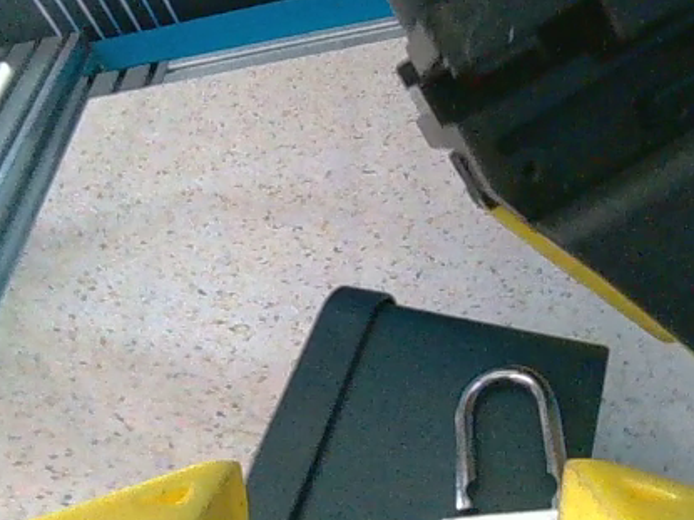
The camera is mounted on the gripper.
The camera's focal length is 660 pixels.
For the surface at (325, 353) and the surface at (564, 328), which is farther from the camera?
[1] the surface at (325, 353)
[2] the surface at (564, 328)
[2]
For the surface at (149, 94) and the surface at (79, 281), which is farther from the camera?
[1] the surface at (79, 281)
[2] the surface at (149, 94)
[2]
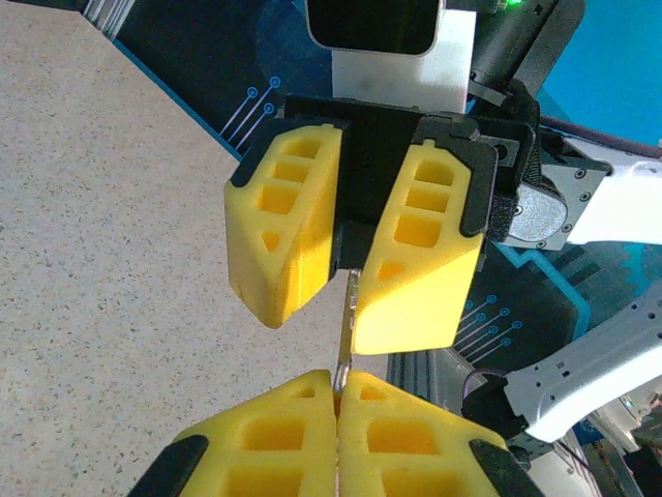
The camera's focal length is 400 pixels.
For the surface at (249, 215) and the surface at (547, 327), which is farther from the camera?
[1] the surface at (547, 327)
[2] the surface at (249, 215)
[1]
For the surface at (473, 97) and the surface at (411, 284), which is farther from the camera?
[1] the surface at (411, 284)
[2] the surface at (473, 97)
[2]
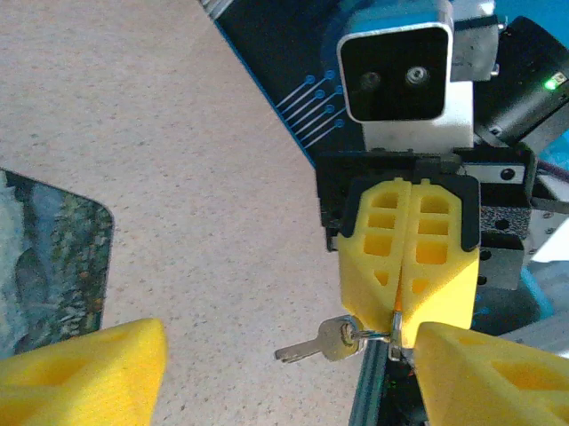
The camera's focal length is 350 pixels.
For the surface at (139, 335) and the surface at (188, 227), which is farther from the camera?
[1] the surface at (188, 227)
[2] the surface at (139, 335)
[1]
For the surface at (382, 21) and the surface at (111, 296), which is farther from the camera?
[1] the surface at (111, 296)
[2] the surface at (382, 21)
[1]
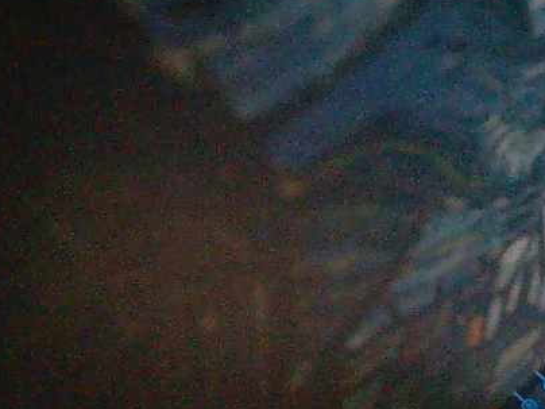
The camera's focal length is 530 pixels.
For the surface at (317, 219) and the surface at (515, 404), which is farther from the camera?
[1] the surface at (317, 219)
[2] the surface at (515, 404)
[2]
